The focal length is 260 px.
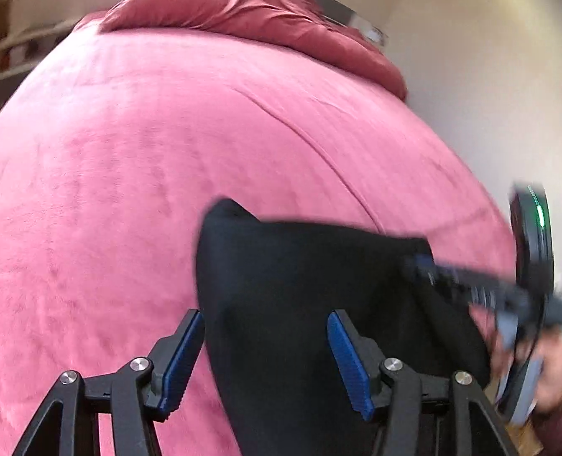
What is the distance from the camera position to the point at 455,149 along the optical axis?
1.375m

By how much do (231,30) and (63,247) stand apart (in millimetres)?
962

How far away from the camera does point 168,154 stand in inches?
10.34

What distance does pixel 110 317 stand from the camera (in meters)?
0.147

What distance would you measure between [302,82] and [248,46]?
0.299 m

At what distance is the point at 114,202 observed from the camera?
0.201 m

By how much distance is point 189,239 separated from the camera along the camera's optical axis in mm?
213

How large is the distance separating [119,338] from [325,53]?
1234mm

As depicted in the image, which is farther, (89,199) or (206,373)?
(89,199)

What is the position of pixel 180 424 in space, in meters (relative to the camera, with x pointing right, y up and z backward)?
(-0.068, -0.135, -0.129)

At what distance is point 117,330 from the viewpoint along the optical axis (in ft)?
0.475

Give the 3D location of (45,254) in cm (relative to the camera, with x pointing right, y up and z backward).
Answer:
(-19.3, -1.8, -14.5)

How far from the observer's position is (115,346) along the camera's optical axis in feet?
0.454

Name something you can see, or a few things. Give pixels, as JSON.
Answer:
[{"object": "pants", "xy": [305, 287]}]

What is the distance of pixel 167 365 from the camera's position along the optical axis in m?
0.068

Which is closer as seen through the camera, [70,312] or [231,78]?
[70,312]

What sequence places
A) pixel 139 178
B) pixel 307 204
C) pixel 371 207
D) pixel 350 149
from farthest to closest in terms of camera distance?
1. pixel 350 149
2. pixel 371 207
3. pixel 307 204
4. pixel 139 178

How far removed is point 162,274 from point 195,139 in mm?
187
